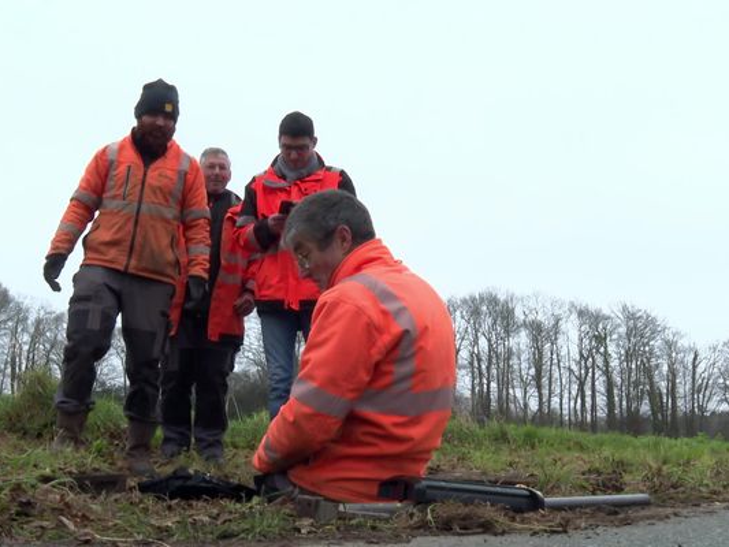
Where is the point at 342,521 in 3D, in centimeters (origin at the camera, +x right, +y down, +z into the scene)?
(-8, 87, 317)

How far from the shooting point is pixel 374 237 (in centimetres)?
352

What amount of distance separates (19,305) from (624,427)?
3211 cm

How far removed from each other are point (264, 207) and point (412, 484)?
284cm

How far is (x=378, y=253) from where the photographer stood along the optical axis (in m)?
3.44

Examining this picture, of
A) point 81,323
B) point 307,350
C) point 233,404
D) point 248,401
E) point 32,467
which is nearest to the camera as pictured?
point 307,350

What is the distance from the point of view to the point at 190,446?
610cm

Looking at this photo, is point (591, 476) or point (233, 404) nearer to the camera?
point (591, 476)

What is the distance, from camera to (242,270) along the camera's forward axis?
5.96m

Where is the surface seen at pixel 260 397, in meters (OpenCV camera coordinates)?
(-2.50, 2.97, 21.80)

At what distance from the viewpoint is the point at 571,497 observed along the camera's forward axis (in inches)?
167

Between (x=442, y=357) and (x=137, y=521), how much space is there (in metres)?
1.21

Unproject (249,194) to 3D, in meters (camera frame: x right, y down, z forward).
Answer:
(-0.74, -0.51, 5.87)

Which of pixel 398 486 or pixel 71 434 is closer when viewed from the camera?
pixel 398 486

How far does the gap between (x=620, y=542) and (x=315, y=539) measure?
1050 millimetres

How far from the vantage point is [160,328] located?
5.42m

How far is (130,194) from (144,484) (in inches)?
82.0

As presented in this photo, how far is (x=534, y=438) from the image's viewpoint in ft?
31.8

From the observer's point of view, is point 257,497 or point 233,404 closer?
point 257,497

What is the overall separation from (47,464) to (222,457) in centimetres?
154

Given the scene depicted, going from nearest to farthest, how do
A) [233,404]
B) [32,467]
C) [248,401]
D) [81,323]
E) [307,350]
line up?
1. [307,350]
2. [32,467]
3. [81,323]
4. [233,404]
5. [248,401]

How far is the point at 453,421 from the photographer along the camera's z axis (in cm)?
931

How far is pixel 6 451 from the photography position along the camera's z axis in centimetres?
513
